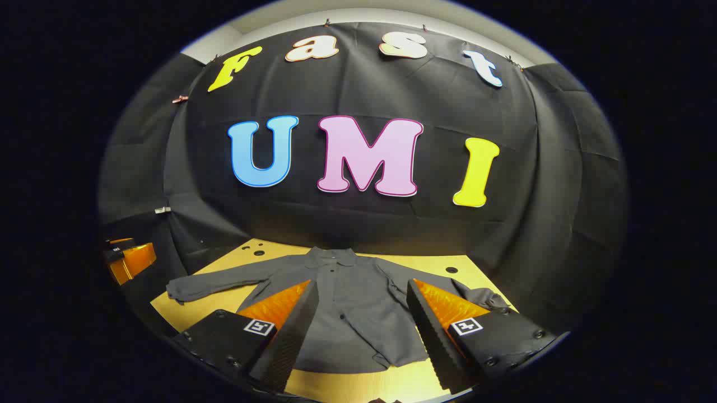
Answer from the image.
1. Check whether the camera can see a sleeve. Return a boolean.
True
